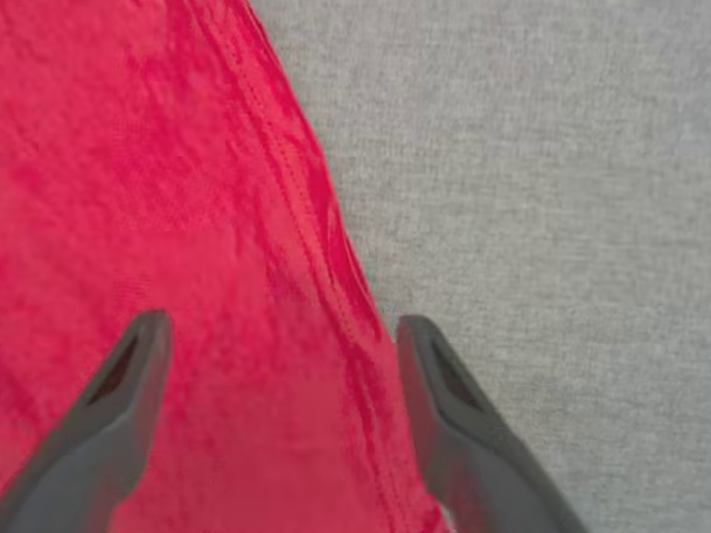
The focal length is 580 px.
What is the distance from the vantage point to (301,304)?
17.6cm

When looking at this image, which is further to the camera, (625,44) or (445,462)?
(625,44)

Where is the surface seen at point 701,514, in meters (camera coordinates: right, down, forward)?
(0.105, 0.076, 0.190)

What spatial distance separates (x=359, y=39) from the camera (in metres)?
0.178

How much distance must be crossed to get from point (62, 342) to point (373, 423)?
0.104 meters

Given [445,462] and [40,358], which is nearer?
[445,462]

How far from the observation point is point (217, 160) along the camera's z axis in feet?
0.575

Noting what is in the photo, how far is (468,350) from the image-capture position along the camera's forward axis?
184mm

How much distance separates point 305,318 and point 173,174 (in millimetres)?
62

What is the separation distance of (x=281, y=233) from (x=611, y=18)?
11.6 centimetres

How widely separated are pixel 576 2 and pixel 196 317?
149 millimetres

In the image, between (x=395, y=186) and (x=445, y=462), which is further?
(x=395, y=186)

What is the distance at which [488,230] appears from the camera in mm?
181

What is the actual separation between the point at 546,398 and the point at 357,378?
0.058 meters

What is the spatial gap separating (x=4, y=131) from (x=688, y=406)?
23.2 cm

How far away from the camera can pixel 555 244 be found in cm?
18.3

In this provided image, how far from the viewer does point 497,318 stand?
183 mm

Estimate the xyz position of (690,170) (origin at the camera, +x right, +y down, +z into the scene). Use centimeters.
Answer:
(9.7, -2.8, 18.4)

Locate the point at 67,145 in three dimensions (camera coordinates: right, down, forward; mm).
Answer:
(-92, -39, 173)

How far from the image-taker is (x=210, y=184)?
0.176 m

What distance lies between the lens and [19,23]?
17.2 centimetres
